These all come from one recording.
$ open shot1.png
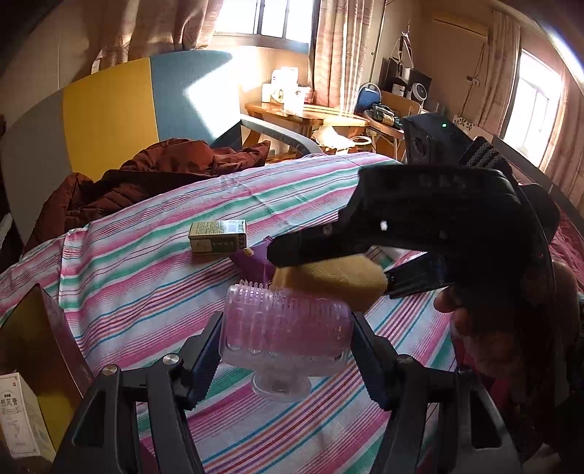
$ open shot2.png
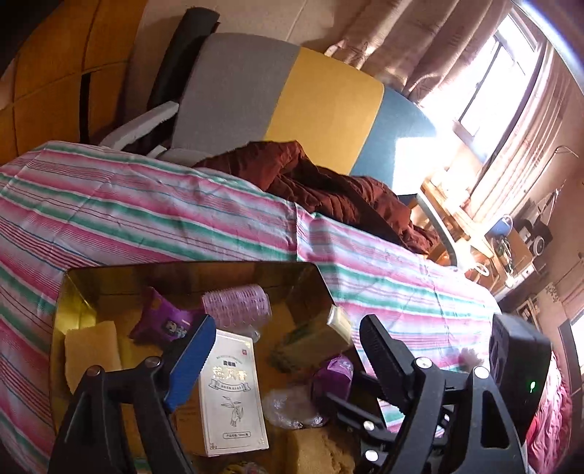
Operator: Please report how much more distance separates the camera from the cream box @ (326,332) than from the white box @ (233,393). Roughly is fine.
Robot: 0.03 m
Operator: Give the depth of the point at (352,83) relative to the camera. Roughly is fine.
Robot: 0.66 m
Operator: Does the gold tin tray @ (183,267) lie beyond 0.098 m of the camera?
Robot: Yep
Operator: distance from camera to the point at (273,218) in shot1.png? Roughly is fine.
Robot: 0.34 m
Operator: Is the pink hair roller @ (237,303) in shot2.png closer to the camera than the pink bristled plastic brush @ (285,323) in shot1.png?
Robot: Nope
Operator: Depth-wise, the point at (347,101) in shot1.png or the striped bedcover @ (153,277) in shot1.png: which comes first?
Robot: The striped bedcover @ (153,277) in shot1.png
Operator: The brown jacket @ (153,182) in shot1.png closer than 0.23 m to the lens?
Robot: Nope
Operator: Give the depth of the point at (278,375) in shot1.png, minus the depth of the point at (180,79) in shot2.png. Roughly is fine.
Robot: -0.53 m
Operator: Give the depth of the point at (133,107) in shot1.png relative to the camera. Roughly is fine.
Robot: 0.55 m
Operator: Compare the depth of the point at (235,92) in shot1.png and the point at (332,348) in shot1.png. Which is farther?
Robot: The point at (235,92) in shot1.png
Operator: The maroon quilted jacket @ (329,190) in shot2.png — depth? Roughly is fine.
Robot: 0.52 m
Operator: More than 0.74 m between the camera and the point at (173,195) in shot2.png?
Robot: Nope
